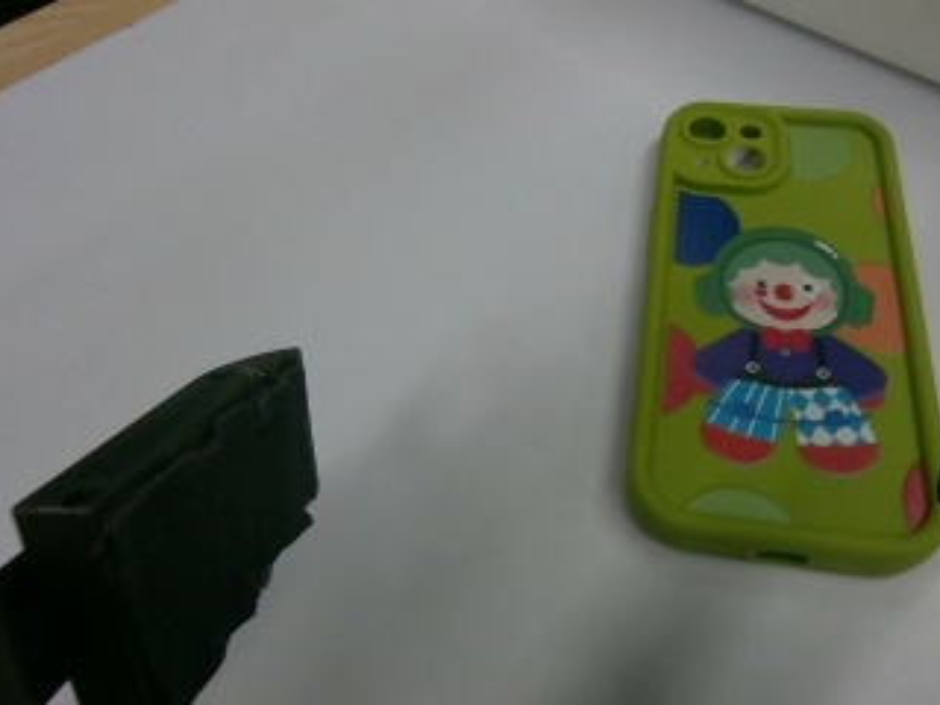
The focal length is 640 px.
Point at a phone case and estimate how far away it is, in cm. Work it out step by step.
Pixel: (788, 433)
Edges: (643, 326), (928, 348)
Span in the image = sqrt((928 - 643)^2 + (348 - 326)^2) = 286 px
Physical span: about 7.5 cm
Distance = focal length * physical span / span in the image = 640 * 7.5 / 286 = 16.8 cm
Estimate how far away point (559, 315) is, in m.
0.190
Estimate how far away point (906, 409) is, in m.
0.159
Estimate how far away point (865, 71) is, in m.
0.241
